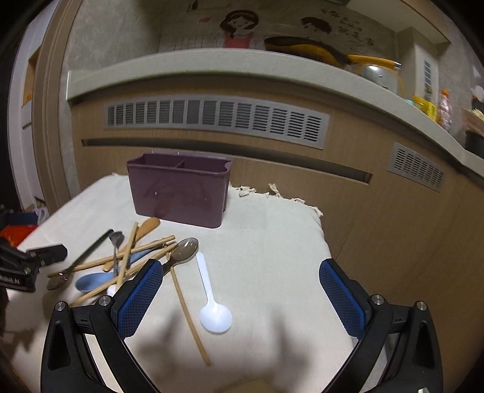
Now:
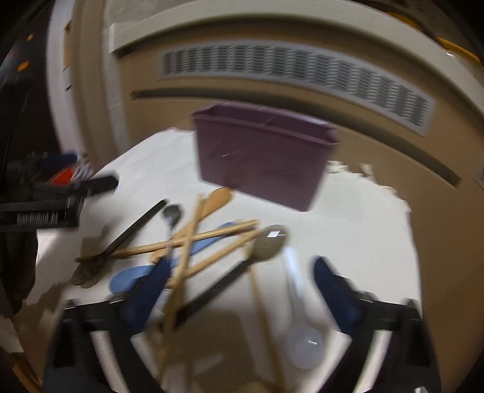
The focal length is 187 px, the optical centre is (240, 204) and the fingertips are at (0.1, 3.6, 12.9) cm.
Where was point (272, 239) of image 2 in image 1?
[186, 247]
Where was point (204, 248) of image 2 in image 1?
[139, 259]
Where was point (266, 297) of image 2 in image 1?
[183, 286]
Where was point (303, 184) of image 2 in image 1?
[211, 208]
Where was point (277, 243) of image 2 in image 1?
[190, 250]
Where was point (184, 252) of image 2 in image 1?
[124, 261]
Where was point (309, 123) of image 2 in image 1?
[213, 159]
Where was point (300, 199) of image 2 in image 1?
[209, 219]
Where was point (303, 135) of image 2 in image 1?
[205, 170]
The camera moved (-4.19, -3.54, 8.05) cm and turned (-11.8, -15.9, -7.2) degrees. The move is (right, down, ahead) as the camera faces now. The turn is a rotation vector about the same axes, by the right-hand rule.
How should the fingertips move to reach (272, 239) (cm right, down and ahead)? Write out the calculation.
In image 1: (186, 247)
Lens distortion: small
Without the rotation = (186, 247) rotated by (11.8, 15.9, 7.2) degrees = (238, 203)
Shift in y = 203 − 239 = -36 px
Pixels from centre = 203 − 204 = -1 px
Depth = (focal length × move down − pixels from centre × move ahead) / shift = (187 × (-3.54) − (-1) × 8.05) / (-36) = (-661.98 − (-8.05)) / (-36) = -653.93 / (-36) = 18.2 cm
Right of the camera = (x − centre x) × depth / focal length = (272 − 240) × 18.2 / 187 = 3.1 cm
Down from the camera = (y − centre y) × depth / focal length = (239 − 204) × 18.2 / 187 = 3.4 cm
Offset = (right, down, depth) − fingertips = (3.1, 3.4, 18.2) − (0.1, 3.6, 12.9) = (3.0, -0.2, 5.3) cm
If I closed now, would that point be between the fingertips? no
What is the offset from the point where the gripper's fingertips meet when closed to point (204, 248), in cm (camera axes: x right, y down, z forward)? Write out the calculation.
In image 1: (139, 259)
Lens distortion: too large to triangulate
Depth ≈ 19.0 cm
Right of the camera ≈ -3.8 cm
Down from the camera ≈ 4.6 cm
Offset = (right, down, depth) − fingertips = (-3.8, 4.6, 19.0) − (0.1, 3.6, 12.9) = (-3.9, 1.0, 6.1) cm
If I closed now, would that point be between the fingertips? no
